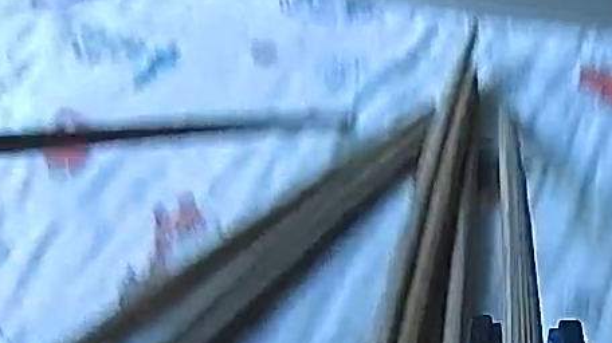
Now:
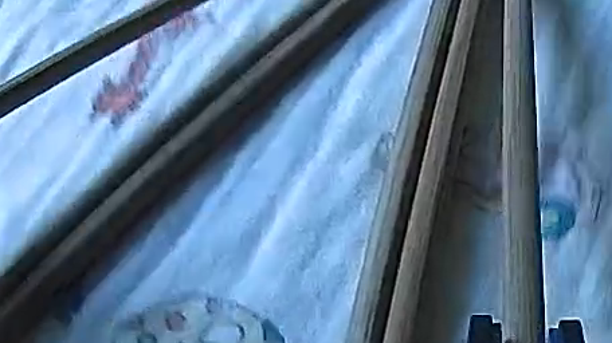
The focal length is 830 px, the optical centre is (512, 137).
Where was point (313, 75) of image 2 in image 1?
[303, 288]
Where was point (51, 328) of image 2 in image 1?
out of view
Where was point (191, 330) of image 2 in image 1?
out of view
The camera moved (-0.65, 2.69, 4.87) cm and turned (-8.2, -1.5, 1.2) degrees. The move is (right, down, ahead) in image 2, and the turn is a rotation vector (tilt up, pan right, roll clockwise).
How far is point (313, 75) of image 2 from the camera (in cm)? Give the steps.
Match in image 1: (303, 288)
Lens distortion: too large to triangulate
Estimated depth ≈ 20.9 cm
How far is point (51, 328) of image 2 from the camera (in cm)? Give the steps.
Match in image 1: out of view, so can't triangulate
Estimated depth ≈ 15.7 cm
